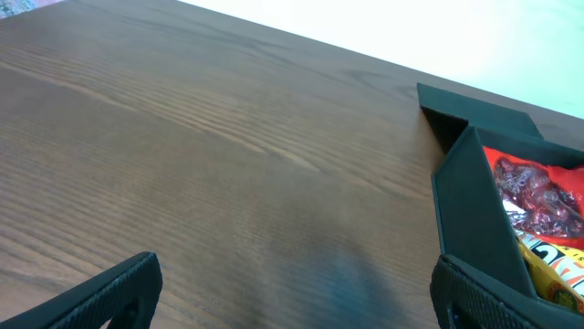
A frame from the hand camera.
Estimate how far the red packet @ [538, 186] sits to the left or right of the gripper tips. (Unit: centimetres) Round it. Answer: 23 cm right
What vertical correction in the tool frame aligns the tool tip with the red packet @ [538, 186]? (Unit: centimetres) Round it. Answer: 7 cm down
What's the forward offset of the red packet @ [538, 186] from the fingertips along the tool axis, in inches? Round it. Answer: 7 in
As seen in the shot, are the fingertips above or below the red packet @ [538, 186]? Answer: below
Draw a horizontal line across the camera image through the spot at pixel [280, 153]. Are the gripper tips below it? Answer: yes
